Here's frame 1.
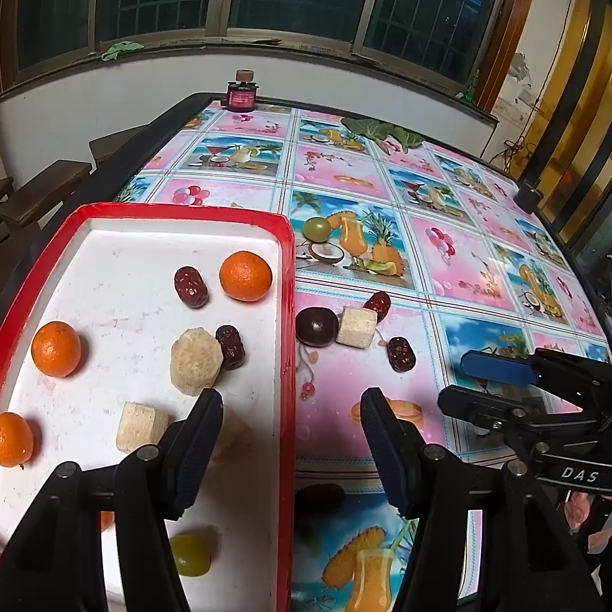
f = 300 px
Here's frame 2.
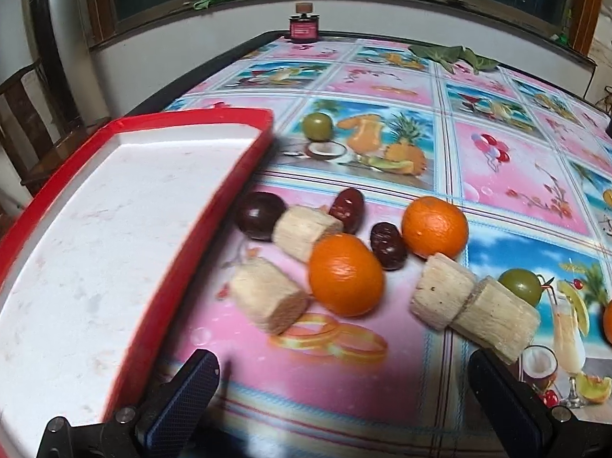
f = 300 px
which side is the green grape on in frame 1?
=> left
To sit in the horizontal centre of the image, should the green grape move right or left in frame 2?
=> left
